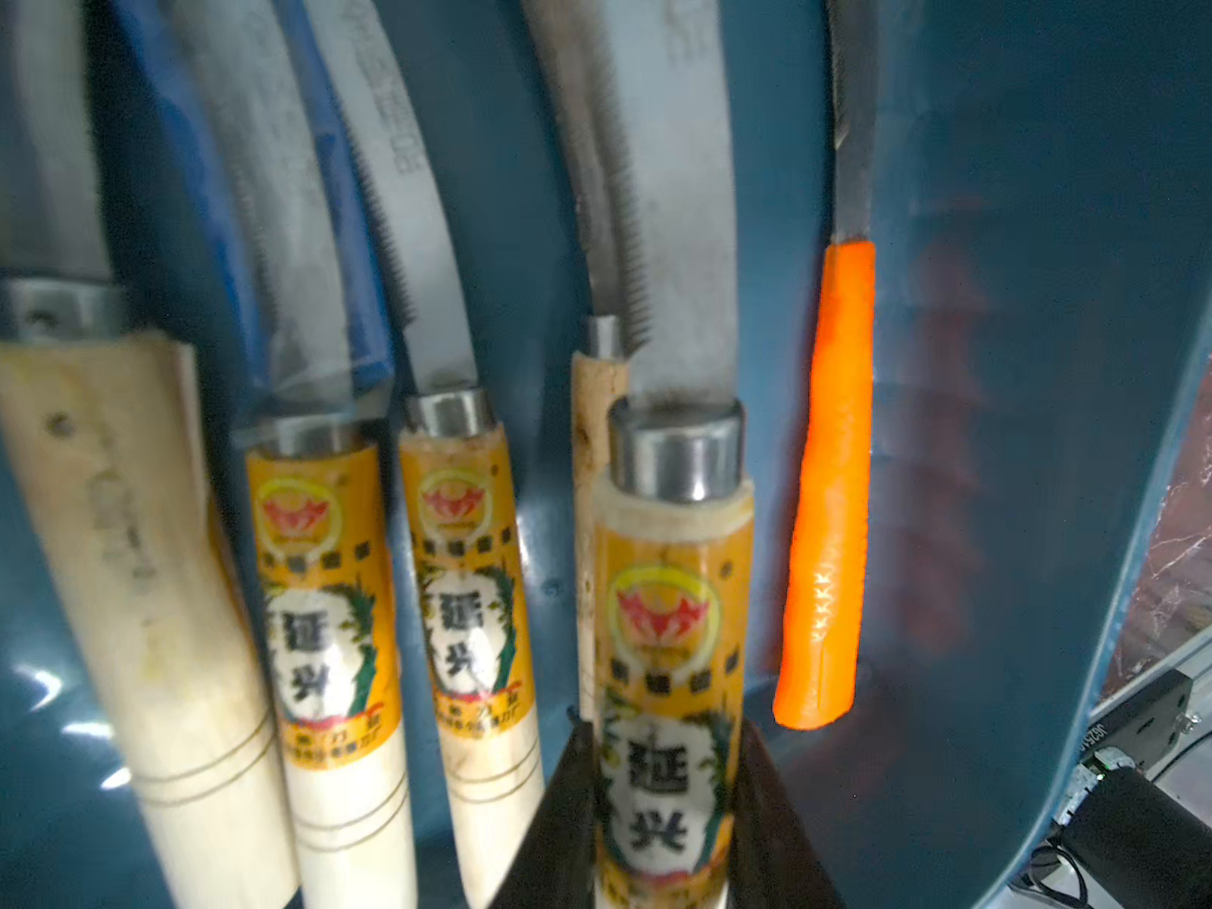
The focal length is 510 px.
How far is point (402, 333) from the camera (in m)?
0.098
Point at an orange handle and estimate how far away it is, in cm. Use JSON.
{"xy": [813, 689], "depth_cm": 17.1}
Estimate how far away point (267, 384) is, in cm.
9.2
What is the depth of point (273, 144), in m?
0.082
